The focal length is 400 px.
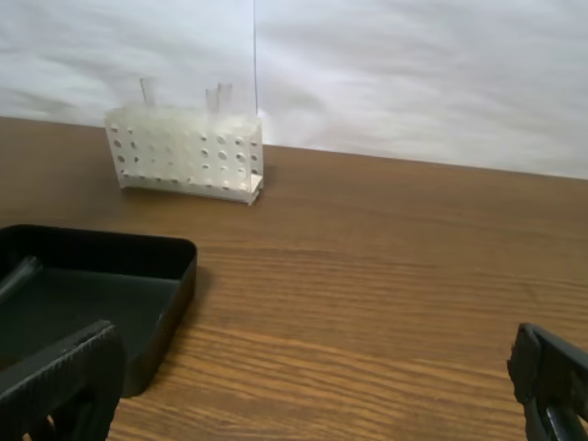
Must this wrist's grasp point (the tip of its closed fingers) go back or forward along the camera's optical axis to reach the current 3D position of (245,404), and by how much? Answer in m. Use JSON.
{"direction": "forward", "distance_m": 0.174}

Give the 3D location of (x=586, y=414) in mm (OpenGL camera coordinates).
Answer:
(53, -35, -69)

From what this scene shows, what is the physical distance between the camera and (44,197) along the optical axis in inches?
19.93

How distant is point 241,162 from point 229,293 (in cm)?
17.1

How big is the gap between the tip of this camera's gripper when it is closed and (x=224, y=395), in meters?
0.208

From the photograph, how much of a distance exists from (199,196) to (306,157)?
0.190 meters

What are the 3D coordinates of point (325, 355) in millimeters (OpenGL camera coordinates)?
(25, -104, -307)

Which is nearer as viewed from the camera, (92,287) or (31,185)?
(92,287)

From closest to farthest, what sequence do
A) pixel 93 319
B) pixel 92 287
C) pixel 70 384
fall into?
pixel 70 384
pixel 93 319
pixel 92 287

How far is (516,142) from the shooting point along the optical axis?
0.576m

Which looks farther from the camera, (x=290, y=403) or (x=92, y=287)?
(x=92, y=287)

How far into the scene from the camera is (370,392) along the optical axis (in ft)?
0.920

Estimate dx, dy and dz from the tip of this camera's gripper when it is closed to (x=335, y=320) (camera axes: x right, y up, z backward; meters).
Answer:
(0.029, -0.054, -0.241)

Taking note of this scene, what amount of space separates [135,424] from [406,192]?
40.9cm

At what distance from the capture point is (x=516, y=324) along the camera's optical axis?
337 mm

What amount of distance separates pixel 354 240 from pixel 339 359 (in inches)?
6.35

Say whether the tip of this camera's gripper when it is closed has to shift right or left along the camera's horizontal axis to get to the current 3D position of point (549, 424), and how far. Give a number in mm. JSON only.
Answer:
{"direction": "right", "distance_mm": 49}

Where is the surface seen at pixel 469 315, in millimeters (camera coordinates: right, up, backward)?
(156, -84, -345)

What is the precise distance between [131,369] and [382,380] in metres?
0.172

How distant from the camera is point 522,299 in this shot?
14.25 inches

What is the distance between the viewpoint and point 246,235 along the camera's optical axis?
44.3 centimetres

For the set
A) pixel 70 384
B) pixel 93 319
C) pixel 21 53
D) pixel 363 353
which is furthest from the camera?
pixel 21 53

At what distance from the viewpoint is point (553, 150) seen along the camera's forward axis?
0.570 m

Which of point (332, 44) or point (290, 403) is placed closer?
point (290, 403)

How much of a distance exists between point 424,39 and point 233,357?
471mm

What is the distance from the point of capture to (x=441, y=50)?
53.5 cm

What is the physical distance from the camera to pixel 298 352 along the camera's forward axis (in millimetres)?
311
